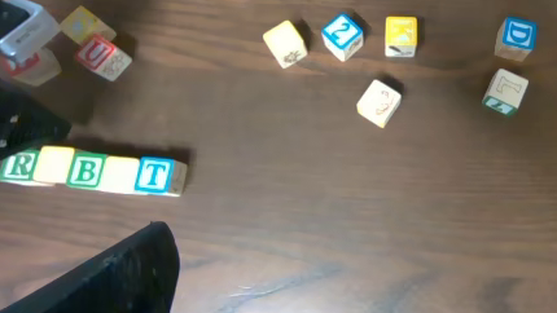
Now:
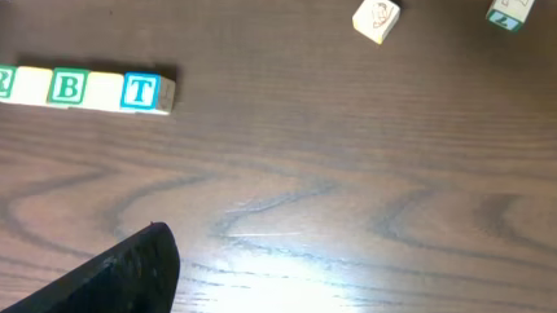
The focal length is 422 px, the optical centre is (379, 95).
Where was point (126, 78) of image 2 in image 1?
[141, 162]
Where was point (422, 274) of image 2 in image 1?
out of view
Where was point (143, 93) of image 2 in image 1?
[156, 177]
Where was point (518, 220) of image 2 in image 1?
[521, 304]
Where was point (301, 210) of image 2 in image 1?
[305, 294]
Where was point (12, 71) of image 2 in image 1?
[35, 155]
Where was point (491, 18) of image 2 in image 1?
[487, 103]
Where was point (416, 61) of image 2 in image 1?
[417, 144]
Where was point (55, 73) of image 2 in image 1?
[74, 157]
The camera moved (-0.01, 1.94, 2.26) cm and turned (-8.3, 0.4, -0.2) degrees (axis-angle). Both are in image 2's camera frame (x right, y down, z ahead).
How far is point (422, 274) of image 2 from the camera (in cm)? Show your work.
In image 1: out of view, so can't triangulate
Depth by eye ~ 35.7 cm
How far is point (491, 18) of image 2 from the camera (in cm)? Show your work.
In image 1: (487, 103)
Lens distortion: small
Without the rotation = (487, 103) rotated by (8.3, -0.4, 0.2) degrees = (485, 42)
Shift in y = 42 - 18 = 24 px
Pixels from centre = 42 - 95 = -53 px
Depth = (focal length * move down - pixels from centre * move ahead) / shift = (422 * 1.94 - (-53) * 2.26) / 24 = (818.68 - (-119.78)) / 24 = 938.46 / 24 = 39.1 cm
